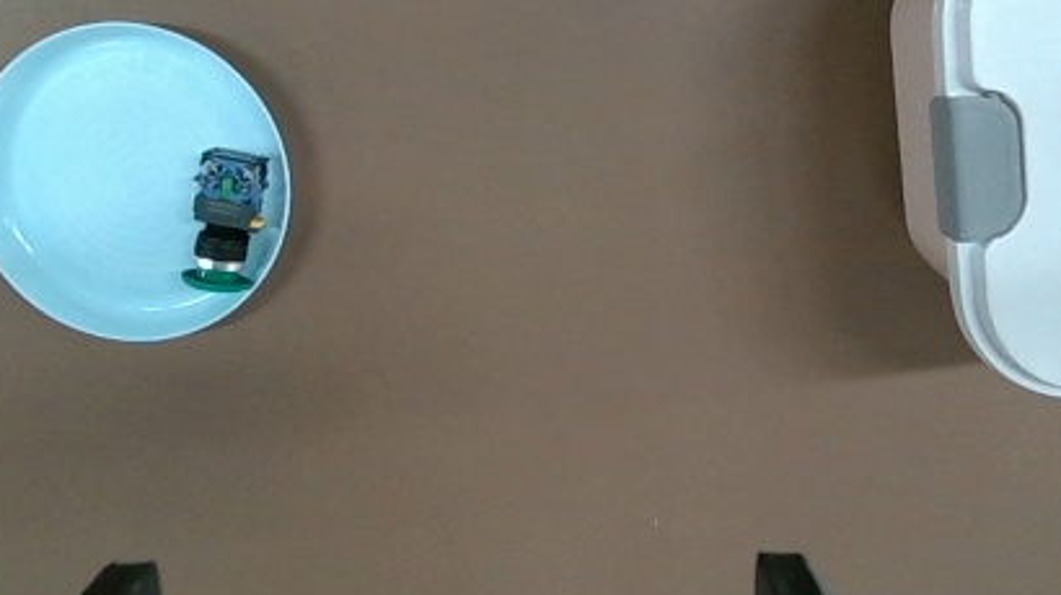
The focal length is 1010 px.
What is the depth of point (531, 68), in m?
0.579
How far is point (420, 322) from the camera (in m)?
0.607
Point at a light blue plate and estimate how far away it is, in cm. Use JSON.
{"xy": [91, 133], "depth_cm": 58.3}
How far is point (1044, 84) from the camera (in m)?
0.429
